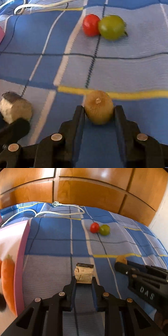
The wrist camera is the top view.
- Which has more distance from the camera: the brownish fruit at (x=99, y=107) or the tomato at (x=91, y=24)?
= tomato
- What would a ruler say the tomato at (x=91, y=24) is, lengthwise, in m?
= 0.031
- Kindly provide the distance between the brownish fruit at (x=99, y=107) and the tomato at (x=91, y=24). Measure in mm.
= 114
